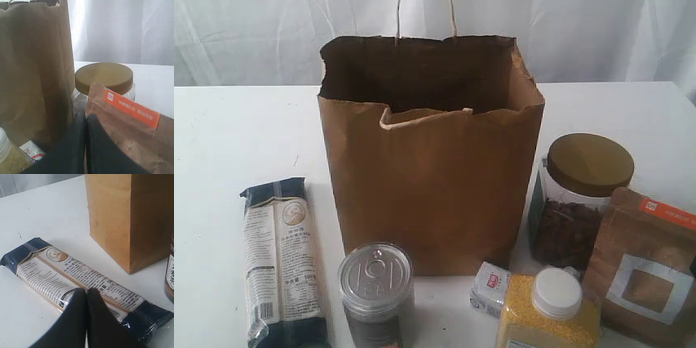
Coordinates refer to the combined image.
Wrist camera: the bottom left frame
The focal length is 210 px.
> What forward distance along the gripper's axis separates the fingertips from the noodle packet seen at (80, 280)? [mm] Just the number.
171
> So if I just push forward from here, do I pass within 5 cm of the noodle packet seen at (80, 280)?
no
